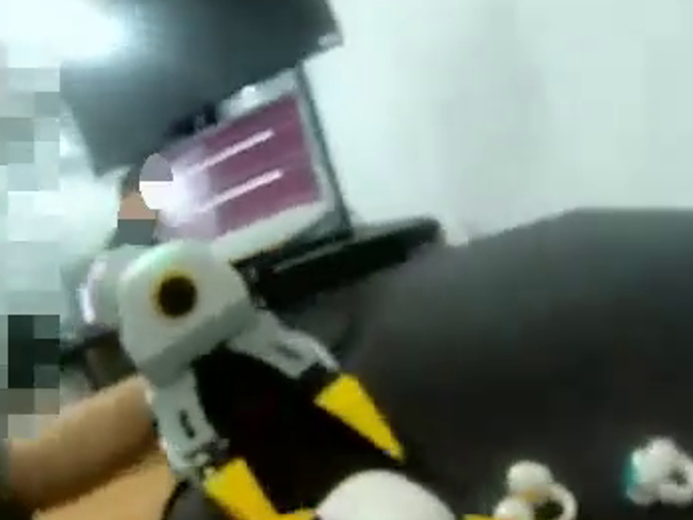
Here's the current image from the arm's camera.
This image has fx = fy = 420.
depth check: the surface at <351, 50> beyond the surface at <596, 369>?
Yes

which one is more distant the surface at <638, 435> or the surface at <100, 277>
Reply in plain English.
Farther: the surface at <100, 277>

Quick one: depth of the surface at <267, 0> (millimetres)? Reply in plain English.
Its depth is about 590 mm.

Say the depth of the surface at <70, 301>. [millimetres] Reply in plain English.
About 2123 mm from the camera.

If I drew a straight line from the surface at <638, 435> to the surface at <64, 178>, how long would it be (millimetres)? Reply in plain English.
They're about 3032 mm apart.

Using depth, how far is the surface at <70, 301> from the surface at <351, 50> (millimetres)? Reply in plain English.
Around 2027 mm.

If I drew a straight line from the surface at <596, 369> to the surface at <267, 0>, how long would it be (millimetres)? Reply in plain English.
Estimated: 681 mm.

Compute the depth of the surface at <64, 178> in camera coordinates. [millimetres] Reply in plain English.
I'd estimate 2321 mm.

